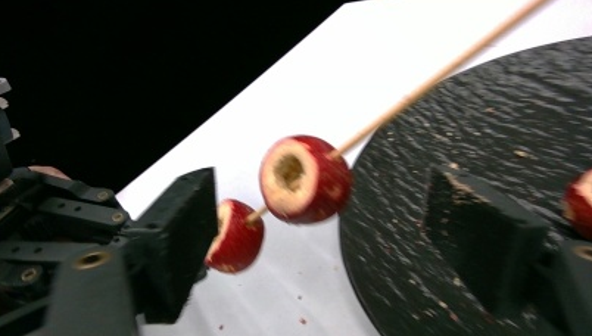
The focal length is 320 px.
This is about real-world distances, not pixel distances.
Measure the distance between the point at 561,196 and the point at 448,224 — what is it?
0.094 m

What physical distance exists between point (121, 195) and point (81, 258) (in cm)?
41.4

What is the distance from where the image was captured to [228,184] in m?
0.315

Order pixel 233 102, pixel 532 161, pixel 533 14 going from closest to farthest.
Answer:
pixel 532 161 < pixel 533 14 < pixel 233 102

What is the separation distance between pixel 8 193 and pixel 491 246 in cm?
20.5

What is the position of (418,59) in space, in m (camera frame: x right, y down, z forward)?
(0.118, -0.103, 0.305)

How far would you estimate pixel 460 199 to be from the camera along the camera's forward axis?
8.3cm

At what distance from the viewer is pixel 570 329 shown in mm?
52

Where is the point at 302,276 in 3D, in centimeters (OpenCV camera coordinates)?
(0.4, 6.6, 19.6)

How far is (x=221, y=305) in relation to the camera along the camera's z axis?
0.212 meters

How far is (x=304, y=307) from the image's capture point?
18.0 centimetres

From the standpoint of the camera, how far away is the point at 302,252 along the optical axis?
0.208m

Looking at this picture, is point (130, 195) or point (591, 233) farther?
point (130, 195)

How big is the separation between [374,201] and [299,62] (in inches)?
12.47

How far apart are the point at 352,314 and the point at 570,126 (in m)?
0.148

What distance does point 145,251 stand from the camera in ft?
0.223

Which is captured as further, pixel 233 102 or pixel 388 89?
pixel 233 102

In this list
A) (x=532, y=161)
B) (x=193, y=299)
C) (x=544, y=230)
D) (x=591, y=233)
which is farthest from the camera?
(x=193, y=299)

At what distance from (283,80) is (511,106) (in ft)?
0.977

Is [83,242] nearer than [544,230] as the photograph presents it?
No

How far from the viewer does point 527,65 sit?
195mm

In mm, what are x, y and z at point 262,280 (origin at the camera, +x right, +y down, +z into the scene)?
(-22, 74, 209)

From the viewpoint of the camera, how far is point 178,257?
7.4cm
